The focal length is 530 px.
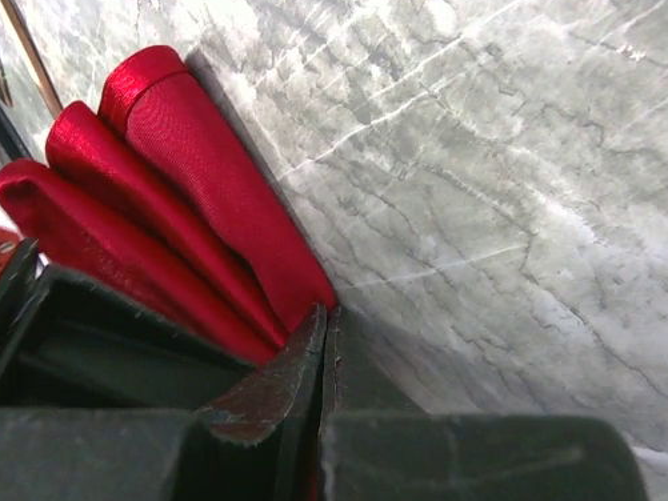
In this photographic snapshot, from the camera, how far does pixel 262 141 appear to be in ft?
0.478

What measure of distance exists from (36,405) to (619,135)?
0.412 ft

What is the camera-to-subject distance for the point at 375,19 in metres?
0.098

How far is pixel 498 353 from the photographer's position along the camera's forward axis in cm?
11.0

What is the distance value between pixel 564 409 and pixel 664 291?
0.036 m

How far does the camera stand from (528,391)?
0.107 metres

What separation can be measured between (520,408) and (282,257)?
72mm

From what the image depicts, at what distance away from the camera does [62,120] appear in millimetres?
151

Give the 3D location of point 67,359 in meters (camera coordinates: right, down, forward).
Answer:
(-0.062, 0.025, 0.122)

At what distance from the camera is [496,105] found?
86mm

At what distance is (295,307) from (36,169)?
8.5 cm

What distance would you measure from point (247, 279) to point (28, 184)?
68 millimetres

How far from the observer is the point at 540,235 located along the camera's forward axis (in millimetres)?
90

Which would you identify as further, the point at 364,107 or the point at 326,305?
the point at 326,305

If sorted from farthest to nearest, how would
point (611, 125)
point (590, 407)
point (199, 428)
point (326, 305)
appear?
point (326, 305)
point (590, 407)
point (611, 125)
point (199, 428)

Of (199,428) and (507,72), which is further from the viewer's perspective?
(507,72)

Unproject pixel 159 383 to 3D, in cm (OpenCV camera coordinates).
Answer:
(-4.4, 3.3, 13.2)

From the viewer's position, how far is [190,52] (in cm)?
15.5

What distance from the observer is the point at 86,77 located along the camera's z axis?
0.232 metres

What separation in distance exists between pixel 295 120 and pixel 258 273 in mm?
45

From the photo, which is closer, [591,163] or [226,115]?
[591,163]

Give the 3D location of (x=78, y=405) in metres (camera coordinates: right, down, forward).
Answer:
(-0.058, 0.035, 0.120)

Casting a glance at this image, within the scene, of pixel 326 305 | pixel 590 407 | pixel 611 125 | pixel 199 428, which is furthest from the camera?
pixel 326 305
